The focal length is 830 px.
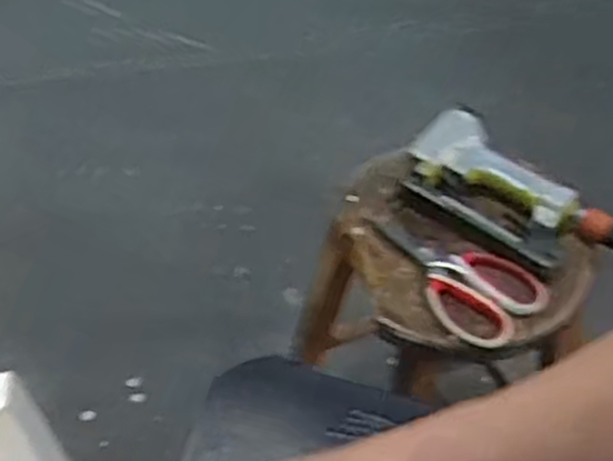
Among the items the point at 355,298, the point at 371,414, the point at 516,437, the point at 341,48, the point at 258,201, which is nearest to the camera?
the point at 516,437

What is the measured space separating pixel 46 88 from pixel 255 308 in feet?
2.03

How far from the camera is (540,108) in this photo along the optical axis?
189.6cm

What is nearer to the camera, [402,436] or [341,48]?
[402,436]

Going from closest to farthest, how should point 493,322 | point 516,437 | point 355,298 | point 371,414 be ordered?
point 516,437 → point 371,414 → point 493,322 → point 355,298

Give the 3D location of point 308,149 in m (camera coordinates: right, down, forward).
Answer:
(0.003, -0.147, 1.526)

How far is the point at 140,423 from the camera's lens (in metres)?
1.16

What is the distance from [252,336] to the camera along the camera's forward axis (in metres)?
1.34

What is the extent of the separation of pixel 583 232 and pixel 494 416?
36.1 centimetres

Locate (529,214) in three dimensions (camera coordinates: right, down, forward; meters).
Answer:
(0.213, -0.015, 0.799)

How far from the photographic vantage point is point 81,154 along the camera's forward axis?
150.2cm

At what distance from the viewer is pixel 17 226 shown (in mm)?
1298

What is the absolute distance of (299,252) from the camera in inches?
53.23

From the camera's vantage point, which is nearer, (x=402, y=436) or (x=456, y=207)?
(x=402, y=436)

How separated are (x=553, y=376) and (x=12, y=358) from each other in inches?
40.97

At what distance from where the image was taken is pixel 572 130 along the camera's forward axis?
196.0cm

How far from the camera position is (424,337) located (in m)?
0.75

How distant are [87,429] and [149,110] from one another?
2.190ft

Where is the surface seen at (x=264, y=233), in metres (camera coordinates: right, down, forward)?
(-0.070, 0.006, 1.395)

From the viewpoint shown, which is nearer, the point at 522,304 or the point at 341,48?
the point at 522,304

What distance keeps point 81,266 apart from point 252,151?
427 millimetres

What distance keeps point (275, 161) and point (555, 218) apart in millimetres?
826

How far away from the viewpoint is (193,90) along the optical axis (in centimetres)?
155.3
